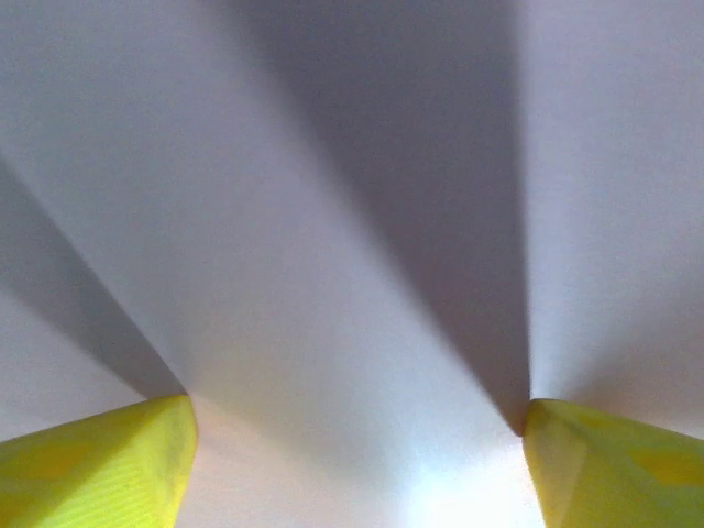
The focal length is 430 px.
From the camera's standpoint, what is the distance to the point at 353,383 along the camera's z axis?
0.093 metres

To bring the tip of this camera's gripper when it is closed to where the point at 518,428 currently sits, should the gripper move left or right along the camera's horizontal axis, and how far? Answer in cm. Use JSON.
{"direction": "right", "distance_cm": 3.6}

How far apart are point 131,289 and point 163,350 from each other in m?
0.015

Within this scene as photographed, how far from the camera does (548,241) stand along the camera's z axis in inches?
3.22

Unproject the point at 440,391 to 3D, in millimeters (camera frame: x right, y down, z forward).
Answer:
(19, 28, 93)

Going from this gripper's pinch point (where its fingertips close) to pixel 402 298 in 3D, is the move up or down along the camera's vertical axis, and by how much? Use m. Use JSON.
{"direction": "up", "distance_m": 0.027}

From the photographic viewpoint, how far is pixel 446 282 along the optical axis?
85 mm

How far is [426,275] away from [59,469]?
0.069 meters

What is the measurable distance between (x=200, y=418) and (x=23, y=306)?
0.044 m

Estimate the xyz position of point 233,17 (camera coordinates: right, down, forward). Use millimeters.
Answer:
(-20, -41, 71)

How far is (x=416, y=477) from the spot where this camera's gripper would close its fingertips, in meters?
0.022

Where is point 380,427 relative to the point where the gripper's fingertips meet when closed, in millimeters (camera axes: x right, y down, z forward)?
(5, 3, 3)

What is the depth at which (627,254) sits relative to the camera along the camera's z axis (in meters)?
0.082

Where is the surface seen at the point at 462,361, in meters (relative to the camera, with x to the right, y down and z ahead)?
(0.023, 0.021, 0.090)

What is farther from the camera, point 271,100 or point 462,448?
point 462,448

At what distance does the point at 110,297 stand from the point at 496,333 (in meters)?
0.080

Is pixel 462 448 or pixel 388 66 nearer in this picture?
pixel 388 66

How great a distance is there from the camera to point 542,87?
7.4cm

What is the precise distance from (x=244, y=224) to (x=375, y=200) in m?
0.025

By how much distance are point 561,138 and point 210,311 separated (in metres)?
0.075

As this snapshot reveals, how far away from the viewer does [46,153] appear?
79 mm

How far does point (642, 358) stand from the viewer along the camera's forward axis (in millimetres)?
89

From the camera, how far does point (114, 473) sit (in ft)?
0.218

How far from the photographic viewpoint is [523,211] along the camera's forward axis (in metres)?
0.080
